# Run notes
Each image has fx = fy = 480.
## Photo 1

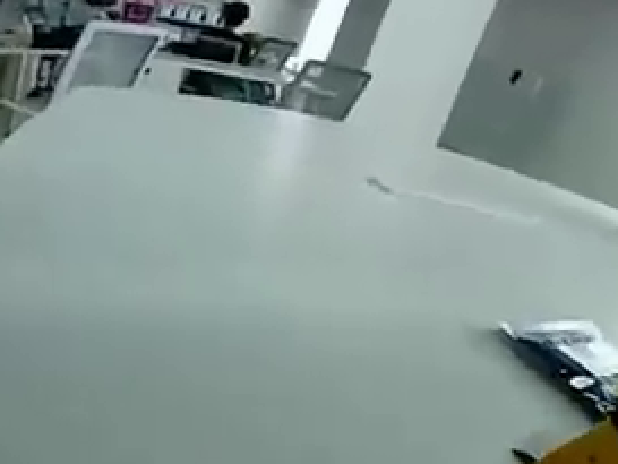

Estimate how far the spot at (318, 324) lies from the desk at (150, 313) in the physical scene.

84mm

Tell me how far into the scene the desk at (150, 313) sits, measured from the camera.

216mm

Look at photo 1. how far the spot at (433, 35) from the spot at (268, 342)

3055mm

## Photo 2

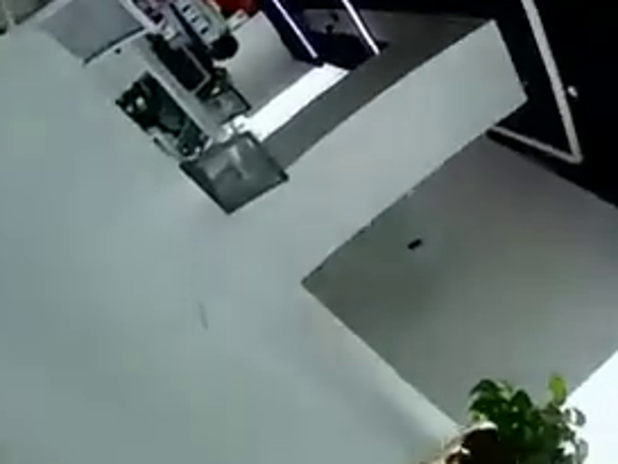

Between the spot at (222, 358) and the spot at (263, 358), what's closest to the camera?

the spot at (222, 358)

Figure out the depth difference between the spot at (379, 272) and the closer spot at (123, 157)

2968mm

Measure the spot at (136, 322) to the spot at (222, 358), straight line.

125mm

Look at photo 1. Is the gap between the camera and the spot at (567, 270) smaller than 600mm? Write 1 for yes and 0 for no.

1

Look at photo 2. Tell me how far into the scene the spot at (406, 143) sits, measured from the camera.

3134mm

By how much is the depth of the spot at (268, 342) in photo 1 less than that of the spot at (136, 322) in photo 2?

187mm

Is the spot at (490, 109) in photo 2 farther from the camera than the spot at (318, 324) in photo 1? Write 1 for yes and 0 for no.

1

